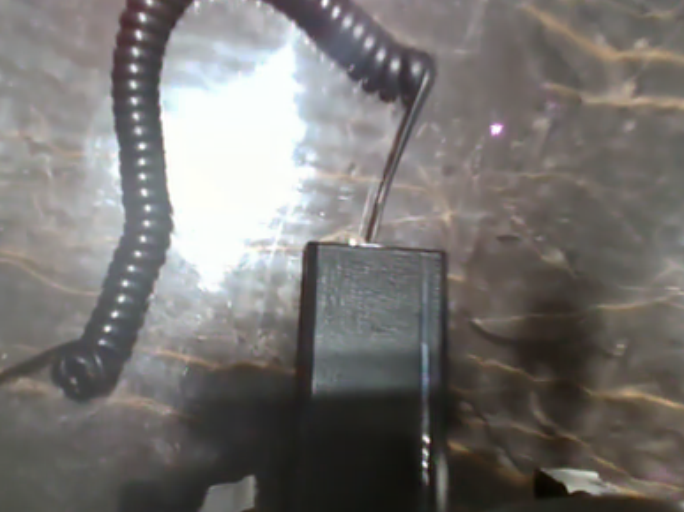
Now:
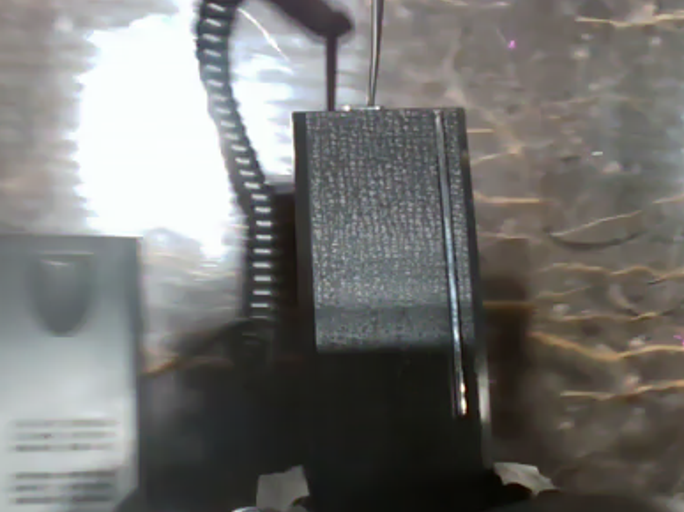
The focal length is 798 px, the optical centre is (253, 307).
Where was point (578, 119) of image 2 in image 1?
[524, 195]
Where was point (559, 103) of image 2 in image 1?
[505, 174]
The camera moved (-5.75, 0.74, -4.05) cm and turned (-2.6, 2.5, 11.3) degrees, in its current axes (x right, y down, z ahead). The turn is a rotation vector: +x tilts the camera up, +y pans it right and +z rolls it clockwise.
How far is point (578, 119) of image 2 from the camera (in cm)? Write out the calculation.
Same point in image 1: (524, 195)
Lens distortion: small
Corrected for the turn = (524, 195) rotated by (2.6, -2.5, -11.3) degrees = (458, 112)
Disparity in x = 458 - 578 = -120 px
Pixels from centre = 458 - 253 = 205 px
Depth = (focal length · move right - pixels from centre · move ahead) / disparity = (798 · (-5.75) - 205 · (-4.05)) / (-120) = (-4588.5 - (-830.25)) / (-120) = -3758.25 / (-120) = 31.3 cm
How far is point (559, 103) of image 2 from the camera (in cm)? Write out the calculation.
Same point in image 1: (505, 174)
Lens distortion: small
Corrected for the turn = (505, 174) rotated by (2.6, -2.5, -11.3) degrees = (435, 95)
Disparity in x = 435 - 559 = -124 px
Pixels from centre = 435 - 253 = 182 px
Depth = (focal length · move right - pixels from centre · move ahead) / disparity = (798 · (-5.75) - 182 · (-4.05)) / (-124) = (-4588.5 - (-737.1)) / (-124) = -3851.4 / (-124) = 31.1 cm
